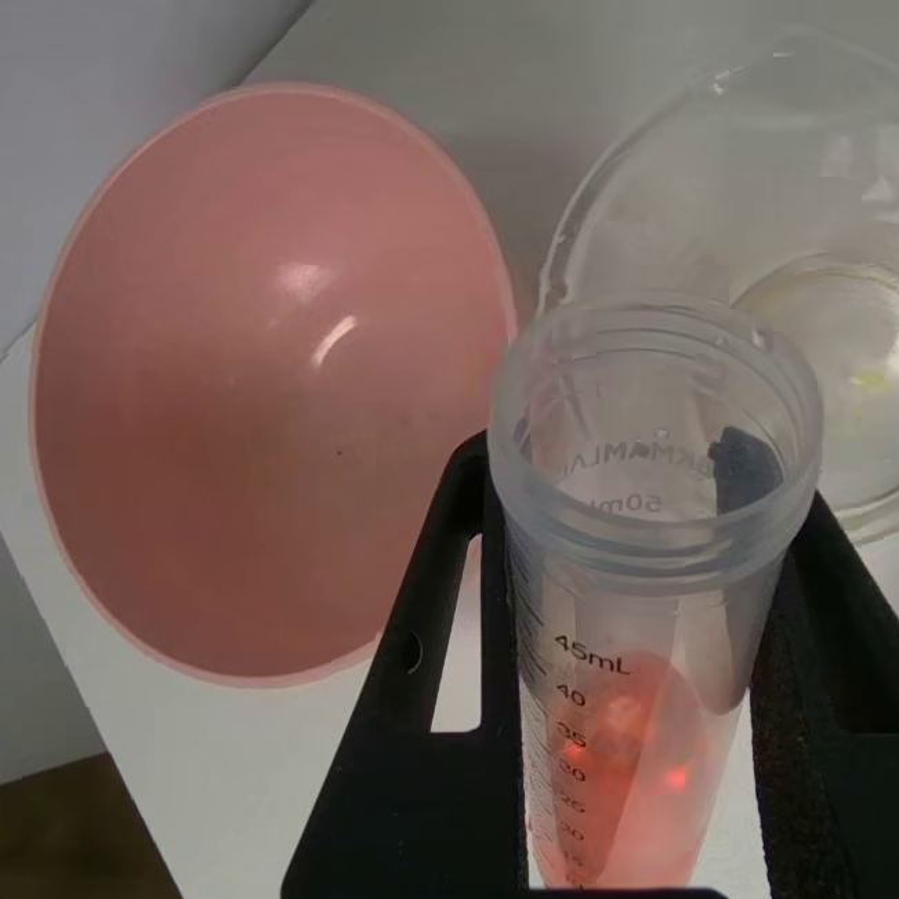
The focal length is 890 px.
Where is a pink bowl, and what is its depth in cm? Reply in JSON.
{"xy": [279, 326], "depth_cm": 29.4}
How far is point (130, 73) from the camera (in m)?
0.294
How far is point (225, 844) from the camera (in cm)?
32.1
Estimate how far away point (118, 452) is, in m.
0.266
